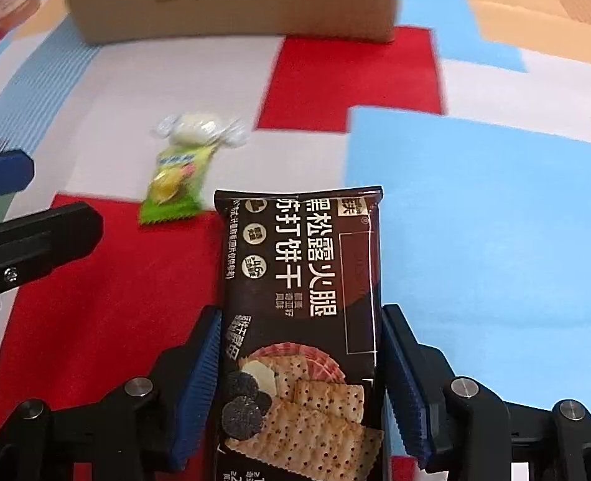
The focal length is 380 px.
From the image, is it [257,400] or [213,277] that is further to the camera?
[213,277]

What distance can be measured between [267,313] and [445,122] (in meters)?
0.133

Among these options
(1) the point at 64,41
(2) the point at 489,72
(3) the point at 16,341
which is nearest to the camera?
(3) the point at 16,341

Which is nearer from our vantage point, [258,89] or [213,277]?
[213,277]

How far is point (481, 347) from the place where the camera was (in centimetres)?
12.9

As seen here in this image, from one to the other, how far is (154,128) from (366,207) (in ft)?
0.426

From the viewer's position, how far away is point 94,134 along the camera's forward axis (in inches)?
7.76

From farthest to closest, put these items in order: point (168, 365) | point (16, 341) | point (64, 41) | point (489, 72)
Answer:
1. point (64, 41)
2. point (489, 72)
3. point (16, 341)
4. point (168, 365)

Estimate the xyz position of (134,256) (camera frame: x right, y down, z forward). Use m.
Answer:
(-0.071, 0.008, 0.160)

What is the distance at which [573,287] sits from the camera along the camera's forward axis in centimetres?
13.4

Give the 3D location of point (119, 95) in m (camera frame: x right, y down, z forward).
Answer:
(-0.111, -0.089, 0.211)

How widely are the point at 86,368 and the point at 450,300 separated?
15.0 cm

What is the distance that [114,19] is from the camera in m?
0.215

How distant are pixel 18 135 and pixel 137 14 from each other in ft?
0.388

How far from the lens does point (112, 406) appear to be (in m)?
0.071

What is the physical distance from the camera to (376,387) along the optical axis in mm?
103

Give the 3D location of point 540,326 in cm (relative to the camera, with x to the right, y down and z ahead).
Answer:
(9.8, 3.7, 12.9)

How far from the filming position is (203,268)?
0.154m

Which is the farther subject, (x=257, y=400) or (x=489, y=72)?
(x=489, y=72)

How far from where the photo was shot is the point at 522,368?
0.123 metres

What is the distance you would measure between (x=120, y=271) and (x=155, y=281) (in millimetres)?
19

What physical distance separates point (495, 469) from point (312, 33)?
23.3cm

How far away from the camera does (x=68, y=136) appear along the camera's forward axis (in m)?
0.200
